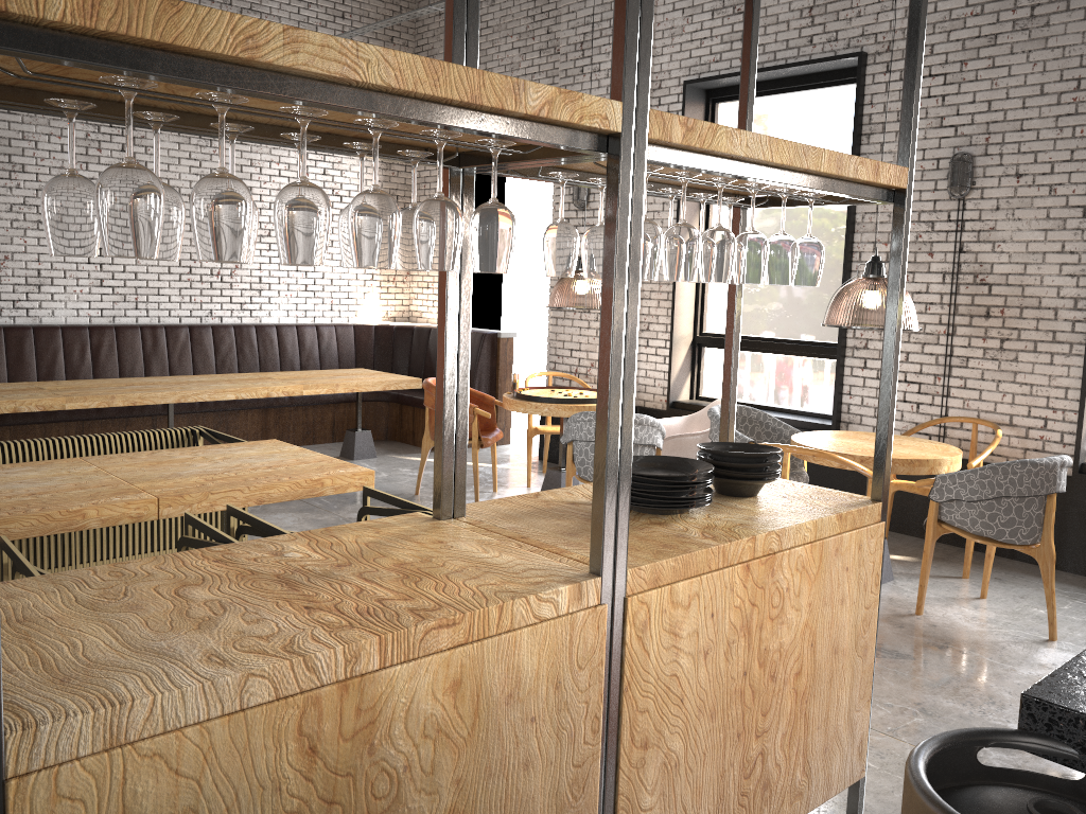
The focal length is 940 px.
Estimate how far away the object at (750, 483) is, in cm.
289.2
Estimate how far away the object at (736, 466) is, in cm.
288.8
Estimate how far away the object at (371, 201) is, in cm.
175.1
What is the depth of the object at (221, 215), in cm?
186.0
